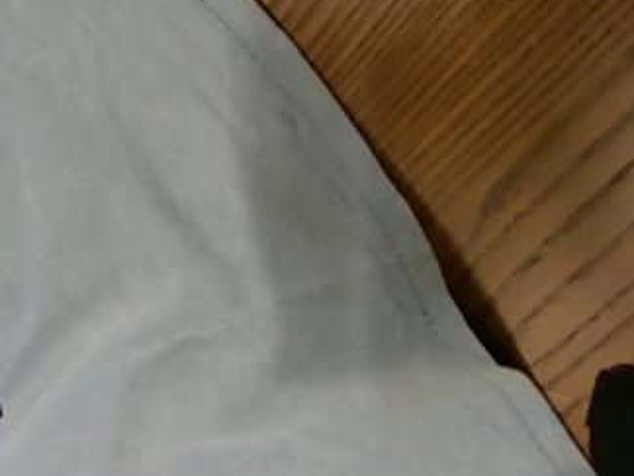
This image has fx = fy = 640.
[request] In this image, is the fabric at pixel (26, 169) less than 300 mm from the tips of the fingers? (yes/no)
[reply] Yes
